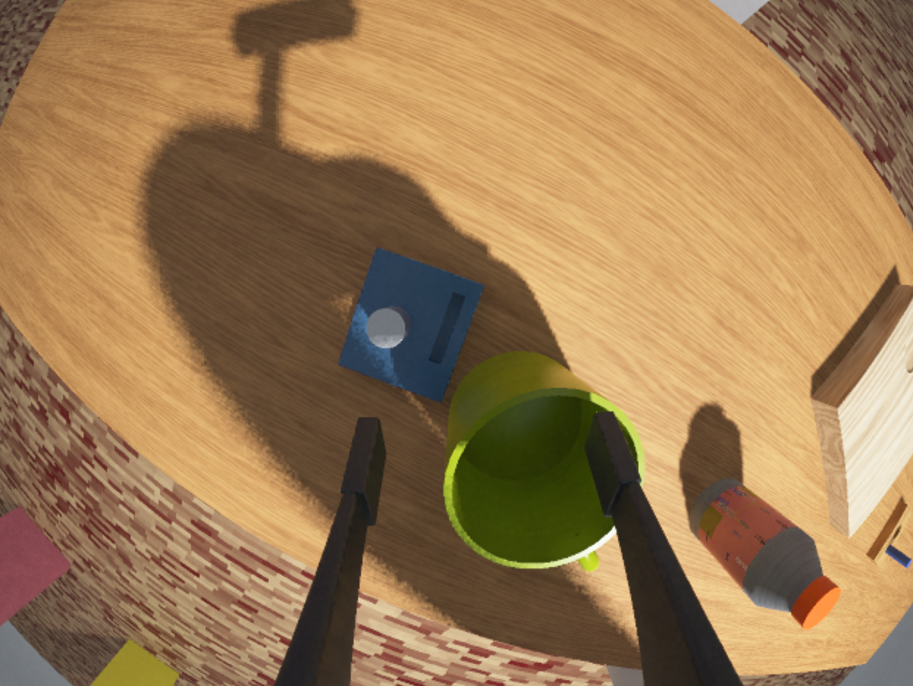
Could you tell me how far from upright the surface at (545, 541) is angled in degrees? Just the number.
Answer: 0
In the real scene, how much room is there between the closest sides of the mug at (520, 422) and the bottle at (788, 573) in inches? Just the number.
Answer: 3.9
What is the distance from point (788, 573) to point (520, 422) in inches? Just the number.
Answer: 7.5
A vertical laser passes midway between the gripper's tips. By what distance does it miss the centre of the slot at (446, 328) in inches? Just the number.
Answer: 1.3
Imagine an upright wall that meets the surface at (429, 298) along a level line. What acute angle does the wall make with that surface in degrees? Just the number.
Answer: 90
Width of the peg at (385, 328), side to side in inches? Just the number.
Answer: 0.8
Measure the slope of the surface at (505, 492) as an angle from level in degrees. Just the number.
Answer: 90
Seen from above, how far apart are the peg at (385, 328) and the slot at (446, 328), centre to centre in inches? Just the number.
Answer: 1.1
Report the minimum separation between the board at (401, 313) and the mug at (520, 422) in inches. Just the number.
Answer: 0.2
